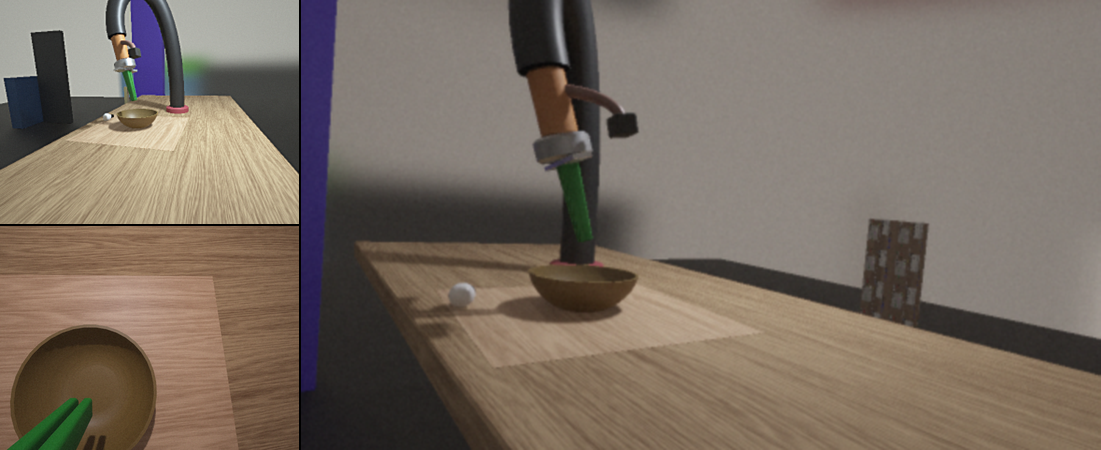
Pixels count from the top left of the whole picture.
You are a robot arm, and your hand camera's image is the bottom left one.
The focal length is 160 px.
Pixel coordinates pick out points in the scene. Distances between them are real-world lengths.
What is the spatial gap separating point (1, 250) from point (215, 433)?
354 mm

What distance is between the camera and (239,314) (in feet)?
0.758

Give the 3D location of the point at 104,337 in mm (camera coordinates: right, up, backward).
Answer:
(-49, 0, -177)

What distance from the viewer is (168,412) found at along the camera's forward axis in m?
0.194

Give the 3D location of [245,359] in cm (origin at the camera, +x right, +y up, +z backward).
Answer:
(13.0, -2.8, -21.9)

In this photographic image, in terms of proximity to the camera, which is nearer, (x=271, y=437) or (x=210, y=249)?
(x=271, y=437)

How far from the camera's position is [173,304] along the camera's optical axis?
222 mm

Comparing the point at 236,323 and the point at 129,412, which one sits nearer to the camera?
the point at 129,412

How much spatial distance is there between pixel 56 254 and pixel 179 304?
0.180 m

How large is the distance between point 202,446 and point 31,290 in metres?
0.283

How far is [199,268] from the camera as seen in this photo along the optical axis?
0.783 feet

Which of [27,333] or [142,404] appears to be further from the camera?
[27,333]

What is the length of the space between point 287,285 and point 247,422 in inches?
8.45

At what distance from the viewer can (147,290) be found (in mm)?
222

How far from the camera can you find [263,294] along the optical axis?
24.2 centimetres

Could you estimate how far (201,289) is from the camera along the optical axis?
23.2 cm

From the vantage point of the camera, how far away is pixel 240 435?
7.80 inches

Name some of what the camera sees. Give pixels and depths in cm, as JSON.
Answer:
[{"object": "bowl", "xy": [91, 374], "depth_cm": 18.8}]
